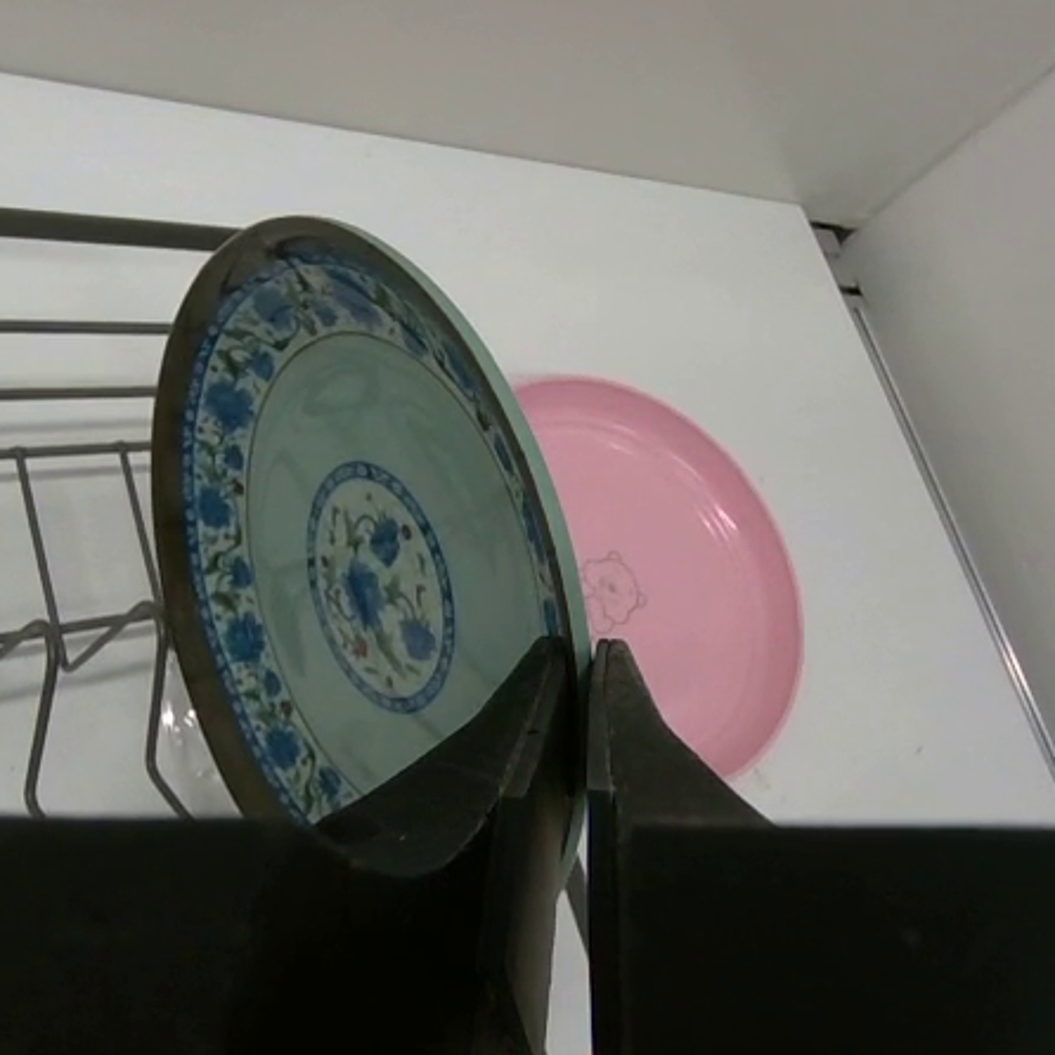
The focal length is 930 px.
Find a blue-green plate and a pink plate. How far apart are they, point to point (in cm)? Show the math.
Blue-green plate: at (367, 554), depth ≈ 18.1 cm
Pink plate: at (687, 578), depth ≈ 46.2 cm
Offset in the image plane ≈ 8.5 cm
Depth offset = 46.2 - 18.1 = 28.1 cm
Total distance = sqrt(offset in the image plane^2 + depth offset^2) = sqrt(8.5^2 + 28.1^2) = 29.4 cm
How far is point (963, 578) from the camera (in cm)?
60.8
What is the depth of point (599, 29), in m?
0.450
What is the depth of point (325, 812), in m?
0.195
